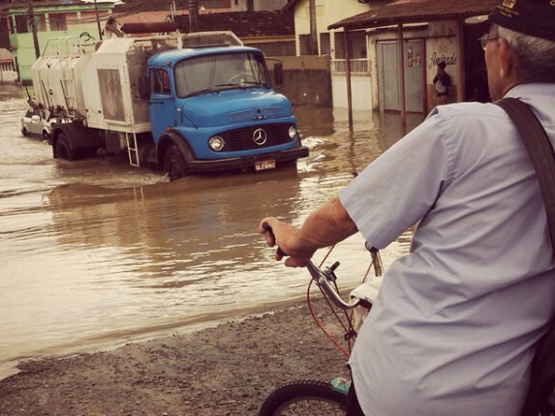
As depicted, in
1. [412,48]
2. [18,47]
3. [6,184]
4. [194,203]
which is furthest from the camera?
[18,47]

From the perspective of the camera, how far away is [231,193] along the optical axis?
13.1 m

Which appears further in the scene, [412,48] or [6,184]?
[412,48]

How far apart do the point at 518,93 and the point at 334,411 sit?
5.04 feet

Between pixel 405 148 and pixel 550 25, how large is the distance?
440 mm

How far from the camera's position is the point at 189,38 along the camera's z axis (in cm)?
1623

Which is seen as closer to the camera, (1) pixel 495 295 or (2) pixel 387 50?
(1) pixel 495 295

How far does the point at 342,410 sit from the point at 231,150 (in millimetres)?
11494

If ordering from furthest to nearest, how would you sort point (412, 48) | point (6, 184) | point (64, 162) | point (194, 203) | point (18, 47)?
1. point (18, 47)
2. point (412, 48)
3. point (64, 162)
4. point (6, 184)
5. point (194, 203)

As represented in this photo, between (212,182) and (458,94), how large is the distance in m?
7.99

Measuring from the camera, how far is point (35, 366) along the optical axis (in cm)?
539

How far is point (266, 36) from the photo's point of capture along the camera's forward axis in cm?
4237

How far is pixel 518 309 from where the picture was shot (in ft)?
6.15

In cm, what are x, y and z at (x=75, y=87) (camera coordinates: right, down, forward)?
(-496, -296, 1923)

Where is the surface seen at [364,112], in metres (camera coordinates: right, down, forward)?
(3.08, -3.37, 27.93)

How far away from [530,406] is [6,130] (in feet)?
101

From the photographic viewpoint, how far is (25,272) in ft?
28.6

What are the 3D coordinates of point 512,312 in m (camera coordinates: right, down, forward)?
(0.56, 0.25, 1.87)

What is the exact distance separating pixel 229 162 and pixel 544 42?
40.3 ft

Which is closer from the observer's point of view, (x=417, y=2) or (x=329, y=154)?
(x=329, y=154)

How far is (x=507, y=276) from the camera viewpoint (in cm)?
184

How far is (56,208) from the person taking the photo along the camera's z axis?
43.1 feet

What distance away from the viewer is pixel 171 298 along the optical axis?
7.18 metres
